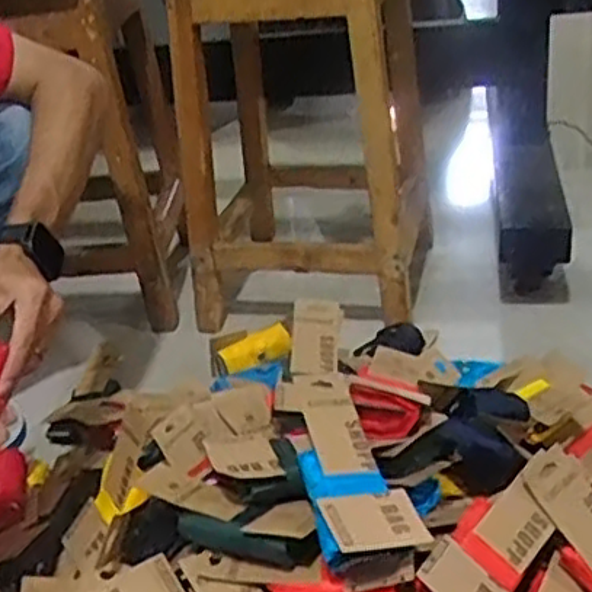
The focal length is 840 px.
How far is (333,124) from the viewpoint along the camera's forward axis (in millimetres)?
1675

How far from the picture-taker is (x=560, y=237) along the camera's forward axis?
1.048m

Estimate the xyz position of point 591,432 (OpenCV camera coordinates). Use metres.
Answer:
(0.295, 0.136, 0.856)

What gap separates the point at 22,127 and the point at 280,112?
974 millimetres

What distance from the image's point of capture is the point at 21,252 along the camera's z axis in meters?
0.720

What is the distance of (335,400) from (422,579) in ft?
0.475

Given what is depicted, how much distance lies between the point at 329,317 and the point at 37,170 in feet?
1.032

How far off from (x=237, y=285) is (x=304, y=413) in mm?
659

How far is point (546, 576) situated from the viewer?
2.170 ft

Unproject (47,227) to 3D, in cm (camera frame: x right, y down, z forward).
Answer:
(-23.5, -6.4, 78.1)

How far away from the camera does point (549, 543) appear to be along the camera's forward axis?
0.653m

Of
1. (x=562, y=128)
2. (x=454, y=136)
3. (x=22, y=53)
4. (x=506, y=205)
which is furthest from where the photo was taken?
(x=454, y=136)

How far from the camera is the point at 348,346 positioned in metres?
1.086

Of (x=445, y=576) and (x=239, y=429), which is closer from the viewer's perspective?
(x=445, y=576)

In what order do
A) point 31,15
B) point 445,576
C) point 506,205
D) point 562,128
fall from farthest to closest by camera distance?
1. point 562,128
2. point 506,205
3. point 31,15
4. point 445,576

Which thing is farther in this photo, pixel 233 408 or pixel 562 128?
pixel 562 128

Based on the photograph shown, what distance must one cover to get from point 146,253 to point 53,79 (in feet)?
1.143

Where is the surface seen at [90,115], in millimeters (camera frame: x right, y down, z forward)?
(-209, -184, 839)

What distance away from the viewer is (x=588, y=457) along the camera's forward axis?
819 millimetres

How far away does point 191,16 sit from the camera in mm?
956

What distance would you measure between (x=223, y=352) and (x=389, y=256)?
9.46 inches

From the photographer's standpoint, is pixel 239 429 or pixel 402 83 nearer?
pixel 239 429

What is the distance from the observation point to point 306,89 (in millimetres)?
1663
